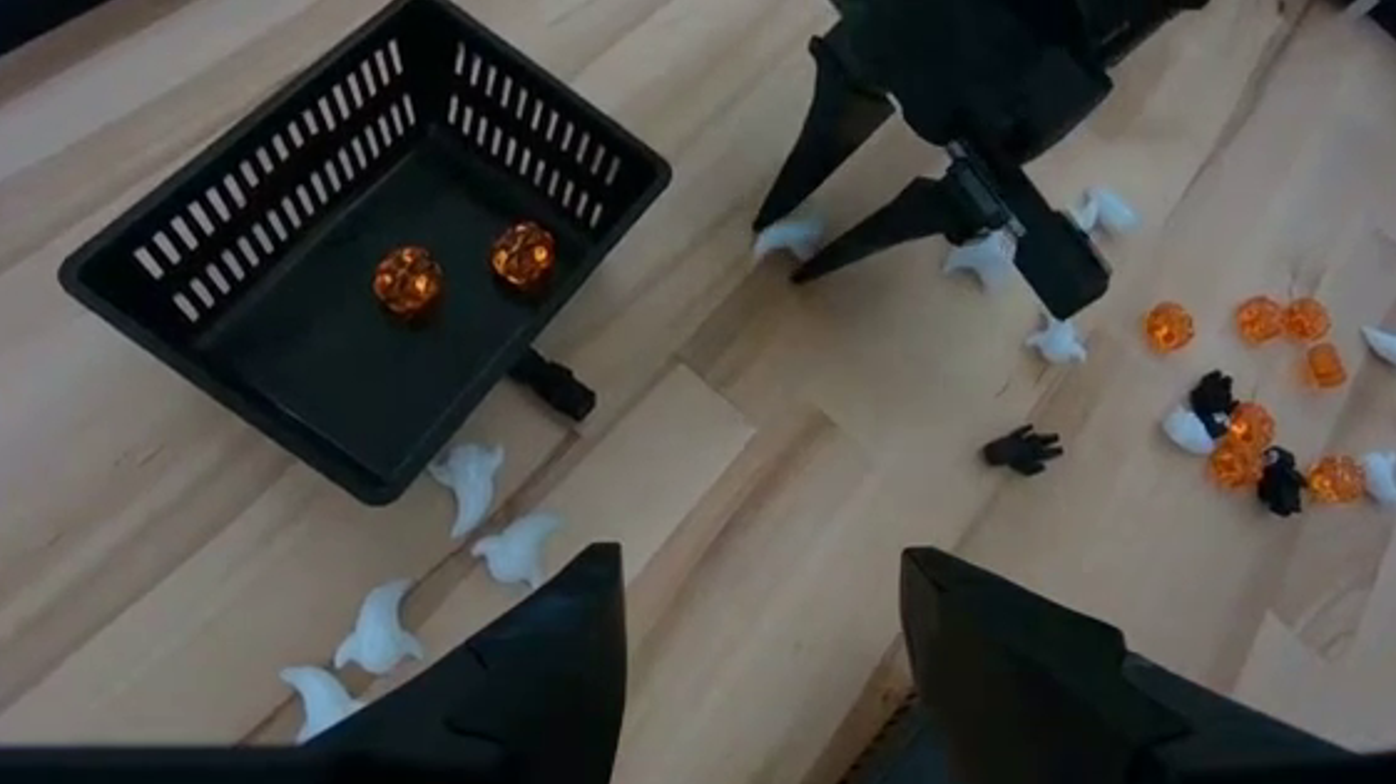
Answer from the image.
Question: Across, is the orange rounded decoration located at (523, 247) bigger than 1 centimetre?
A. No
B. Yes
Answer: B

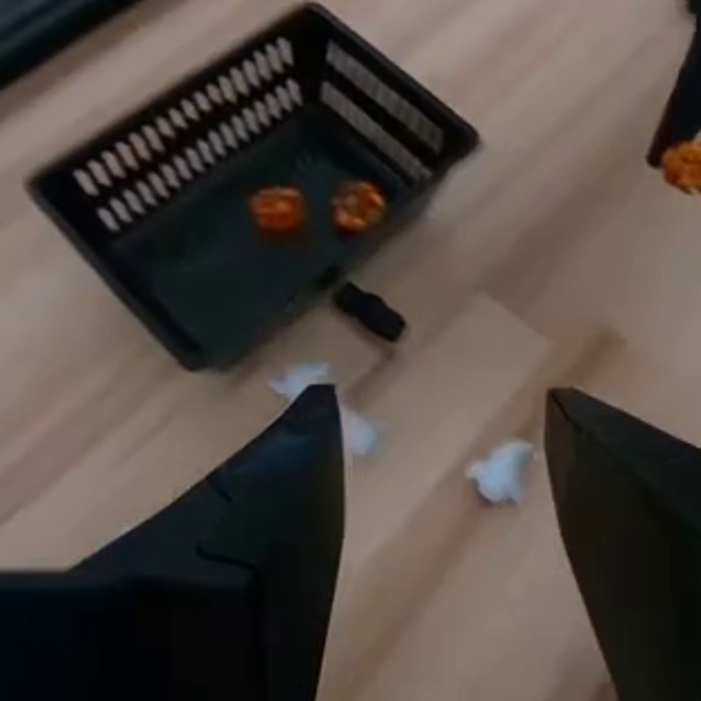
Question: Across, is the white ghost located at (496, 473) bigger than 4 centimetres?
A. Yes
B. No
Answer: B

